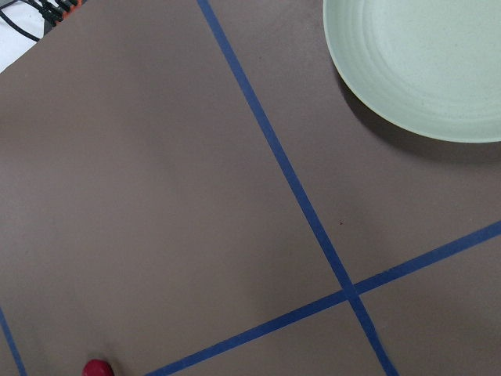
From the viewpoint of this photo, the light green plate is 296 millimetres away.
